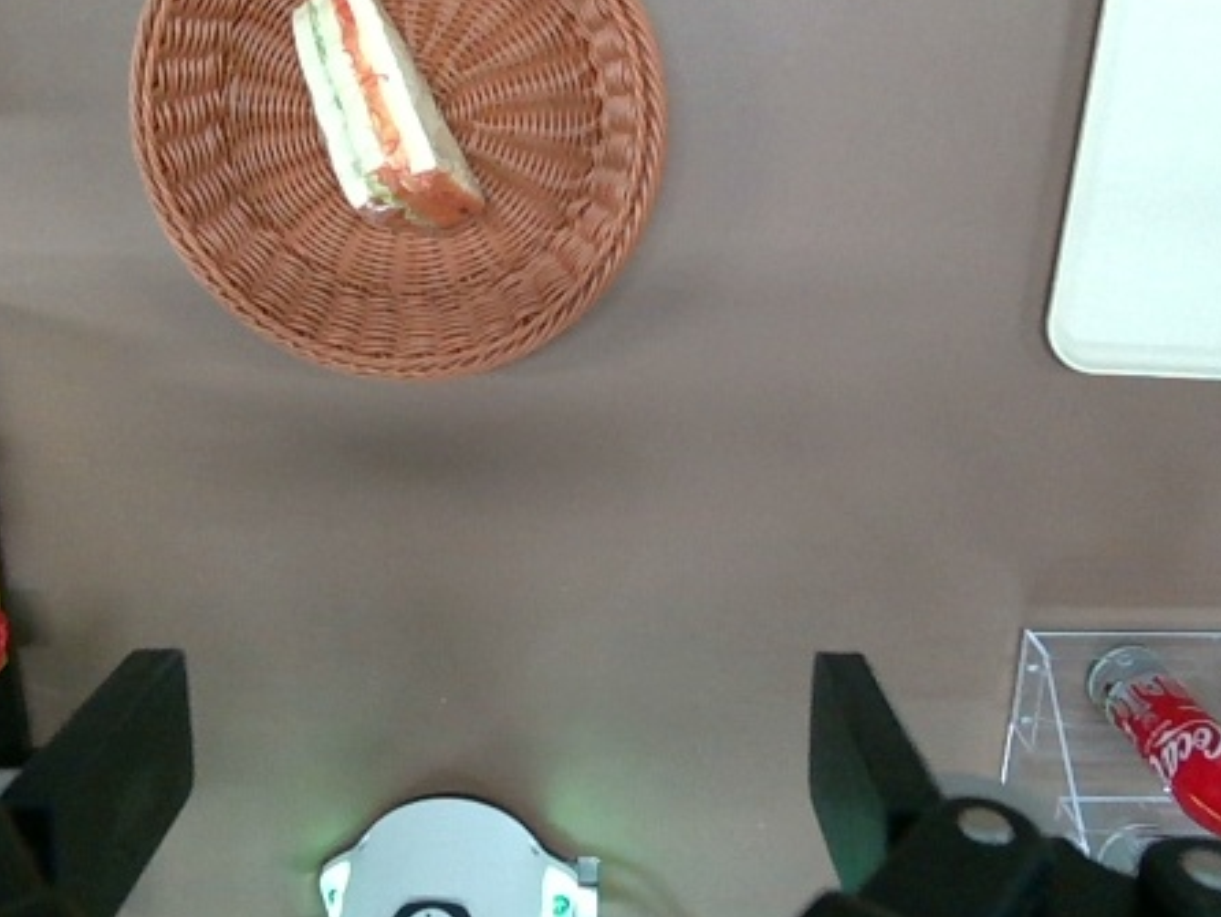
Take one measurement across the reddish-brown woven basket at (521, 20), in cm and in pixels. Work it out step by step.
Physical size ~ 28.8 cm
Edges: (132, 105), (663, 105)
Size in pixels = 663 - 132 = 531 px
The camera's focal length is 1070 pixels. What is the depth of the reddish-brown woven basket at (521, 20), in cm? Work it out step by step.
Distance = focal length * physical size / size in pixels = 1070 * 28.8 / 531 = 58.0 cm
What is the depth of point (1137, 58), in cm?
61.6
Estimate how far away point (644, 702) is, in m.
0.74
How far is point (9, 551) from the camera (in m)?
0.71
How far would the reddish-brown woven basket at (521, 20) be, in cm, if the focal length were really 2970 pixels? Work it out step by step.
Distance = focal length * physical size / size in pixels = 2970 * 28.8 / 531 = 161.1 cm
